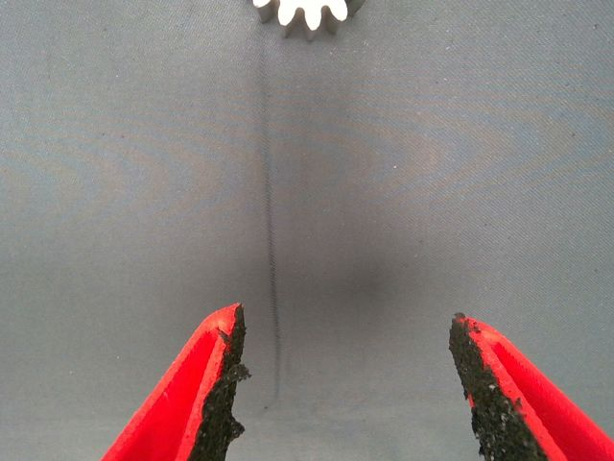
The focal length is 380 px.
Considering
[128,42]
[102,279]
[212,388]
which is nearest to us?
[212,388]

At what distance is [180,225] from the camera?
184 millimetres

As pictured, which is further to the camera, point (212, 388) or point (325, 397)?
point (325, 397)

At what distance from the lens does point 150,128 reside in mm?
167

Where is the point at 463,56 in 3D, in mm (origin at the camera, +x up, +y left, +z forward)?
(79, -67, 165)

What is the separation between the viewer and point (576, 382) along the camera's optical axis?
235 millimetres

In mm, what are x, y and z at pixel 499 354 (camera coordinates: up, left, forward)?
(-26, -41, 82)

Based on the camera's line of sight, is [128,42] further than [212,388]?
Yes

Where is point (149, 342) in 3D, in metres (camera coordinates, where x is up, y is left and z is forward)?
(-0.059, 0.091, 0.206)

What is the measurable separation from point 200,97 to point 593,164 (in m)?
0.193

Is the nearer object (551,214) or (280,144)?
(280,144)

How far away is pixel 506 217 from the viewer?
193 millimetres

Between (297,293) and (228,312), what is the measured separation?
11.3 centimetres

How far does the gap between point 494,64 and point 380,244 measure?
9.7 cm

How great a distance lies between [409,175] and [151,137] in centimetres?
12.2

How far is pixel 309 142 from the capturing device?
6.82 inches

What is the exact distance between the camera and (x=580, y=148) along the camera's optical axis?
183 mm

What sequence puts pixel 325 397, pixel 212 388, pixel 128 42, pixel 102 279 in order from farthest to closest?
pixel 325 397
pixel 102 279
pixel 128 42
pixel 212 388

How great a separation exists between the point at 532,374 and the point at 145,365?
0.200 meters

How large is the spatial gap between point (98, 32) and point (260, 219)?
0.103 meters

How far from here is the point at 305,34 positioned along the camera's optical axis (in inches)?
6.19

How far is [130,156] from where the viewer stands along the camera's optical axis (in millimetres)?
171

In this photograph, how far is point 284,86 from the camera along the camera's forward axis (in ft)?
0.538
